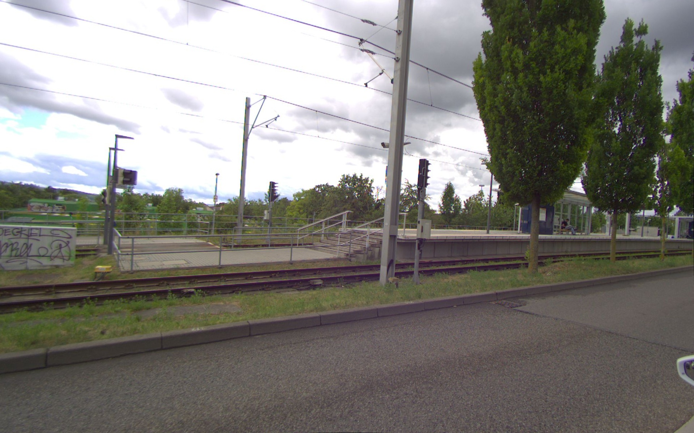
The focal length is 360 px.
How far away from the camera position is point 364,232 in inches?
568

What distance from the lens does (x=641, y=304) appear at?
6.80 metres

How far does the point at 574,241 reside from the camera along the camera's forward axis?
80.6 feet

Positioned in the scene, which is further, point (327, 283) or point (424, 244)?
point (424, 244)

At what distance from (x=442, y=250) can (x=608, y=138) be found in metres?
7.71

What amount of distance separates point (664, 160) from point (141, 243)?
23.9 meters

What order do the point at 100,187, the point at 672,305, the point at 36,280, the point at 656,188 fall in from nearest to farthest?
the point at 672,305
the point at 36,280
the point at 100,187
the point at 656,188

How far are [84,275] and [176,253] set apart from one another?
3.30 m

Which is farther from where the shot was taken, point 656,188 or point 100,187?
point 656,188

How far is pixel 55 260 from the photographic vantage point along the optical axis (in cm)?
1101

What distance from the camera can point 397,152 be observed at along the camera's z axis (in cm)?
964

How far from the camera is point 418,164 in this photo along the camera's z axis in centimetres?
959

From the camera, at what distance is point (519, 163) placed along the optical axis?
1018cm

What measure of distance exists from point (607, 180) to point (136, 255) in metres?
16.9

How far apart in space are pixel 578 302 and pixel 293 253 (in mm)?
9511

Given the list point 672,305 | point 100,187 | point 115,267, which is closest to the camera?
point 672,305

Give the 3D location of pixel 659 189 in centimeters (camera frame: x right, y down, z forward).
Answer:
(1466, -136, 1684)

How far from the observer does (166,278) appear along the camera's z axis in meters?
9.29

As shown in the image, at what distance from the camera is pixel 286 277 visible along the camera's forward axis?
10.7m

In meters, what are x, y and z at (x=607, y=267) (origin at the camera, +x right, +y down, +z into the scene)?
(7.80, 1.40, 10.75)

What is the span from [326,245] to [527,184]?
27.9 ft

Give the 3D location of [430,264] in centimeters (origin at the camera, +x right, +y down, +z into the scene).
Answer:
(317, 172, 1400)
